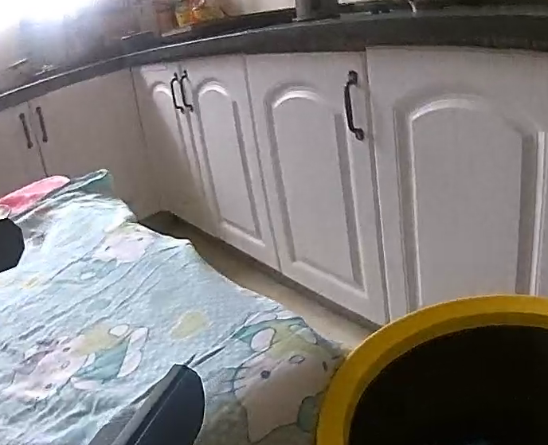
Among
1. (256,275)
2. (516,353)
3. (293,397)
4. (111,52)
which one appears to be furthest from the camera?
(111,52)

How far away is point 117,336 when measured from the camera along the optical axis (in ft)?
1.235

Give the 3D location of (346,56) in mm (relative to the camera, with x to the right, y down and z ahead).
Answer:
(120, -297, 837)

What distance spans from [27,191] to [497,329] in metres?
0.830

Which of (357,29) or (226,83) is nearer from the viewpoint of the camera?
(357,29)

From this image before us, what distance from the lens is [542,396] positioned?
376 mm

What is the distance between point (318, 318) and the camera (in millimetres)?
1261

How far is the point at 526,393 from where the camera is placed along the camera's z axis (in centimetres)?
38.7

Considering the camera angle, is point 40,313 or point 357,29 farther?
point 357,29

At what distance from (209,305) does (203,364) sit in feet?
0.249

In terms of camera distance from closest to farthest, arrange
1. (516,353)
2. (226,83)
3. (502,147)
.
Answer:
(516,353)
(502,147)
(226,83)

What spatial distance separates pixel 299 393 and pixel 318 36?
720 mm

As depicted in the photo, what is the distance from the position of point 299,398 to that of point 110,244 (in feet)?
1.034

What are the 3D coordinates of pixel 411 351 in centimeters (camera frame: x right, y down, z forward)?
(11.1, 10.7, 38.4)

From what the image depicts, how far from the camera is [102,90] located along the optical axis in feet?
5.655

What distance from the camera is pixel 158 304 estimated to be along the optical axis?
406 millimetres

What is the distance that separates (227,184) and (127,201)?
651mm

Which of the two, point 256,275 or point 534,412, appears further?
point 256,275

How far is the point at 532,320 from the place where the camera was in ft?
1.213

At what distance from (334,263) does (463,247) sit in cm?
39.2

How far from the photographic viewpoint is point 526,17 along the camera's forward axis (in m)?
0.518

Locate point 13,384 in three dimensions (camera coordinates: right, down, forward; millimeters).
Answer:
(-214, 121, 334)

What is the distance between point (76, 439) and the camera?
27.0 centimetres
